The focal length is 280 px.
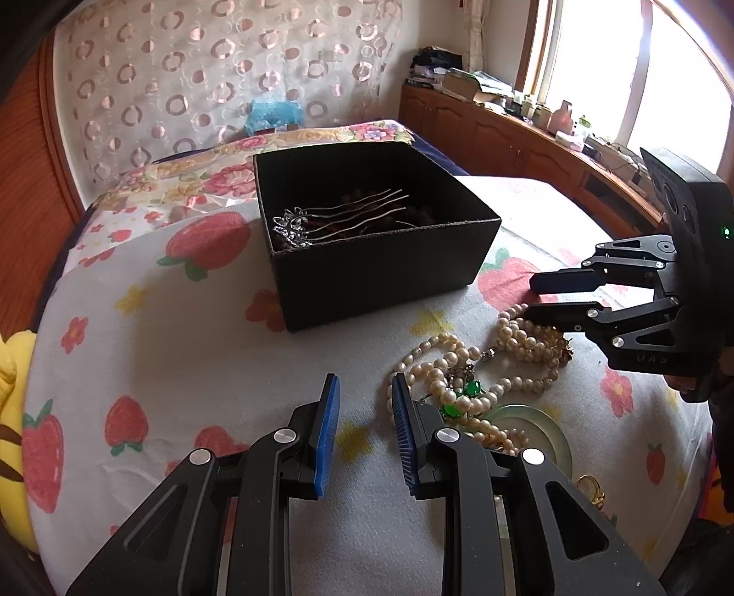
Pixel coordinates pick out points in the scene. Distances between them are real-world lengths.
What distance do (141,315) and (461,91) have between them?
1.879 metres

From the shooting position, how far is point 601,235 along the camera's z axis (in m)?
0.285

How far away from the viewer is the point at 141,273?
16.8 centimetres

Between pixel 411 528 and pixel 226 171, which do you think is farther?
pixel 226 171

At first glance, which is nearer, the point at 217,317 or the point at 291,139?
the point at 217,317

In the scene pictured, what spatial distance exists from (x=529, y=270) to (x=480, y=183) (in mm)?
158

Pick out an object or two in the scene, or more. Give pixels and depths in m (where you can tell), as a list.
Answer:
- pale glass ring (546,433)
- green stone (469,390)
- tablecloth (193,348): 0.137 m
- black box (380,275): 0.138 m
- small gold ring (589,488)

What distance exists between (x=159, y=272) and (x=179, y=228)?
57 mm

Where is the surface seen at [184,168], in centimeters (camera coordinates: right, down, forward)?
(-73.8, -58.0, 85.9)

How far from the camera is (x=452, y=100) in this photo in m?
1.334

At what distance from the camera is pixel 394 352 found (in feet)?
0.490

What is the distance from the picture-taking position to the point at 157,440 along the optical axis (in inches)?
4.02

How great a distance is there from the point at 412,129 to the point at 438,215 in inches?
81.08

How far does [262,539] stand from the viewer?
0.041m

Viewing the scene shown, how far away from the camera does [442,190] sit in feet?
0.594

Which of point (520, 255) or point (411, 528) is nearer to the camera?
point (411, 528)

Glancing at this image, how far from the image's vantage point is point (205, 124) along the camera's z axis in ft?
4.232

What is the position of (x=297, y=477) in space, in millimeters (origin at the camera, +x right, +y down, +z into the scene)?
(-19, 44, 64)
